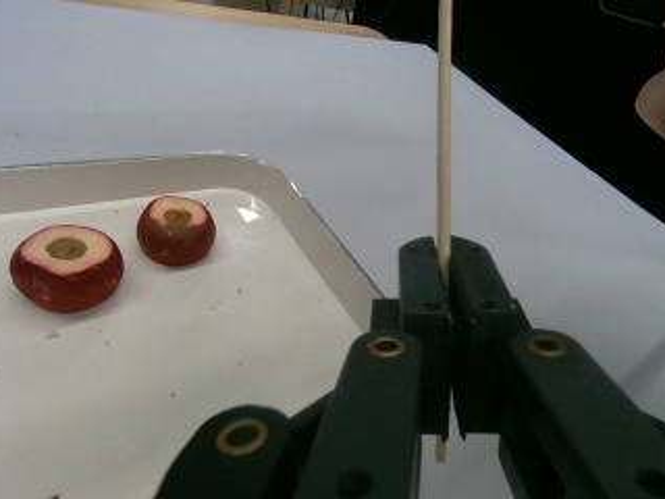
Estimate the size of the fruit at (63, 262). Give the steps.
Physical size ~ 3.1 cm
Endpoints: (33, 232), (100, 300)
Size in the image = sqrt((100 - 33)**2 + (300 - 232)**2) = 95 px
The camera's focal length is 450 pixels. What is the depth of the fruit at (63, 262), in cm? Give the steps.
Distance = focal length * physical size / size in the image = 450 * 3.1 / 95 = 14.7 cm
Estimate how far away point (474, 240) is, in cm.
28.4
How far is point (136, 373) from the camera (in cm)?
15.0
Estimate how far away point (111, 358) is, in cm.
15.1
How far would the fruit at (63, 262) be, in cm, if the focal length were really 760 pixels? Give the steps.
Distance = focal length * physical size / size in the image = 760 * 3.1 / 95 = 24.8 cm
